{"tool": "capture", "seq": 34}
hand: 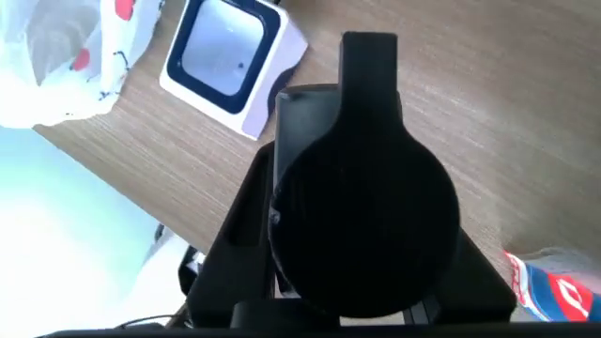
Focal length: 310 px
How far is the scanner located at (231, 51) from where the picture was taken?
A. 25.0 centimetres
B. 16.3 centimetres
A
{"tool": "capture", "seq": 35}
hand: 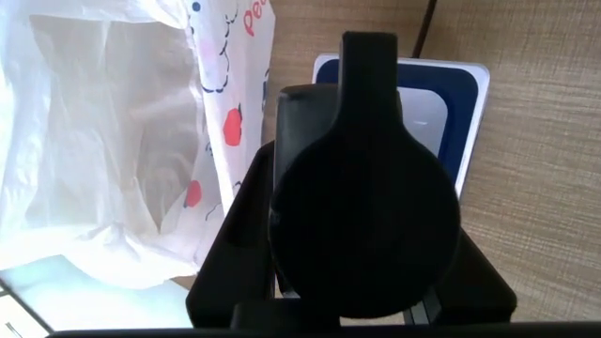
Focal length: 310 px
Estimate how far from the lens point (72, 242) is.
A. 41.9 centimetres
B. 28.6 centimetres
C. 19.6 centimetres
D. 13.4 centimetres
B
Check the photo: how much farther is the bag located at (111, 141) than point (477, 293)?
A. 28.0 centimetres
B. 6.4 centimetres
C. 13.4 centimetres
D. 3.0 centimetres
A
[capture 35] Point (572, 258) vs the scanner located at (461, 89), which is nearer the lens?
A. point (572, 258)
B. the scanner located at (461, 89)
B
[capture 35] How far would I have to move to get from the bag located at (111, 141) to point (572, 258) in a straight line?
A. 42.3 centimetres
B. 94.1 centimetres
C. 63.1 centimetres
A
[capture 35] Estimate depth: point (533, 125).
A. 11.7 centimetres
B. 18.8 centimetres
B
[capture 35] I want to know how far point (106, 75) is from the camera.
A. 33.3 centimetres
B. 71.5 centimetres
A
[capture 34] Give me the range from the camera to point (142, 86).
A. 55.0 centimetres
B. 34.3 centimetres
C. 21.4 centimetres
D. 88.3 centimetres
B
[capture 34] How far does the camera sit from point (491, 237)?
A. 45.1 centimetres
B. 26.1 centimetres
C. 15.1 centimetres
B
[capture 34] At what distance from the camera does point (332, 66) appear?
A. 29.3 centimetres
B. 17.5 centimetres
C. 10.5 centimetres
A
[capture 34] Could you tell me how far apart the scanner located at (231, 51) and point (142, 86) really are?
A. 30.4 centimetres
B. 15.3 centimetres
B
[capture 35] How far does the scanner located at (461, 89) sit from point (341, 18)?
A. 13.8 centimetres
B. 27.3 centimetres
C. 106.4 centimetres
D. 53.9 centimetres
A
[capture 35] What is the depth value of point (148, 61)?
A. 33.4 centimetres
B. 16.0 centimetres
A
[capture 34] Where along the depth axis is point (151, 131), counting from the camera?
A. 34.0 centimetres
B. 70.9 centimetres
A
